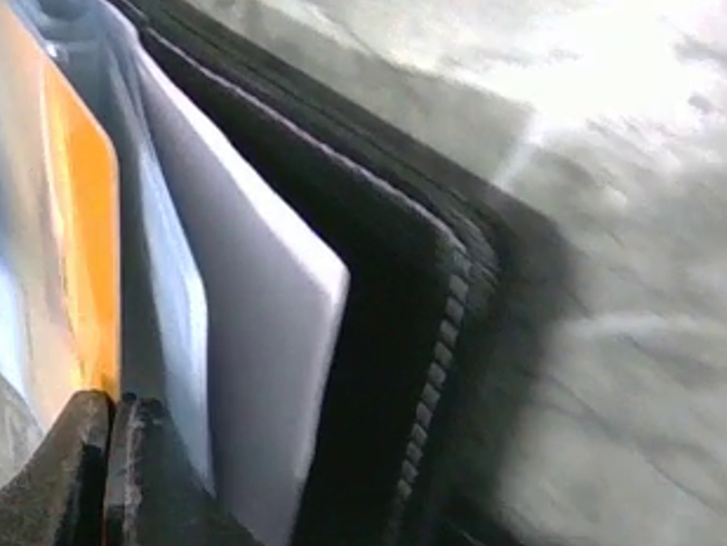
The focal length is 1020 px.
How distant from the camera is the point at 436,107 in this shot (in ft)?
0.354

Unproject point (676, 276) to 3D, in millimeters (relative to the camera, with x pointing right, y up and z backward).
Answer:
(26, 0, -95)

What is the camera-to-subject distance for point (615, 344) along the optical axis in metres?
0.102

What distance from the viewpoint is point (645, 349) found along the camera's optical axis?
100mm

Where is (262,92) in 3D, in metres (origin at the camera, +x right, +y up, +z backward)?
(-0.012, 0.021, -0.119)

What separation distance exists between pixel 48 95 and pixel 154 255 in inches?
1.11

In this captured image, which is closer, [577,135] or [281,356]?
[577,135]

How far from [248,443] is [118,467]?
0.093 ft

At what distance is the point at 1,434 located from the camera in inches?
9.91

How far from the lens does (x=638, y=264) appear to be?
9.8 cm

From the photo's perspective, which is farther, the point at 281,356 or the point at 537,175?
the point at 281,356

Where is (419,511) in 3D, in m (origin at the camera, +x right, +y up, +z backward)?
(0.006, -0.028, -0.123)

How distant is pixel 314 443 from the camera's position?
0.129 meters

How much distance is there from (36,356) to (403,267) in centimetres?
10.2

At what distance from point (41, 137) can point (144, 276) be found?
0.095ft

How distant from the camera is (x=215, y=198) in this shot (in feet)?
0.413

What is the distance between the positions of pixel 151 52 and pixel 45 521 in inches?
2.55

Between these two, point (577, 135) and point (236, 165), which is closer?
point (577, 135)

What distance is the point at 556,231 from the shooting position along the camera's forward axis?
0.103m

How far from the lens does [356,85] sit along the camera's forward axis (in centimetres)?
11.5

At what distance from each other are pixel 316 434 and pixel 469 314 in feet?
0.106
